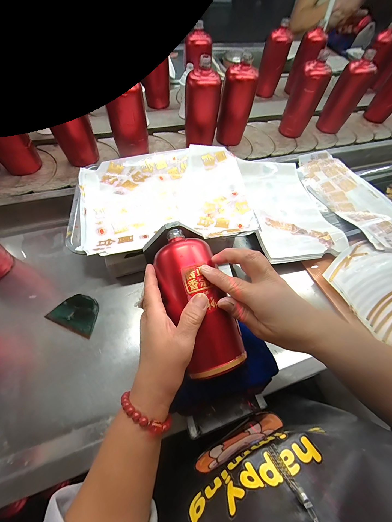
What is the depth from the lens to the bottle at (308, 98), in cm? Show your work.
Edges: (322, 60), (286, 137)
Actual span across the view ~ 24.9 cm
Apparent span = sqrt((322 - 286)**2 + (137 - 60)**2) = 85 px
Focal length ~ 210 px
Distance = focal length * actual span / apparent span = 210 * 24.9 / 85 = 61.5 cm
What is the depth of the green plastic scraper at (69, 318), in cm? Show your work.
Edges: (46, 314), (90, 337)
Actual span across the view ~ 8.4 cm
Apparent span = sqrt((90 - 46)**2 + (337 - 314)**2) = 50 px
Distance = focal length * actual span / apparent span = 210 * 8.4 / 50 = 35.3 cm
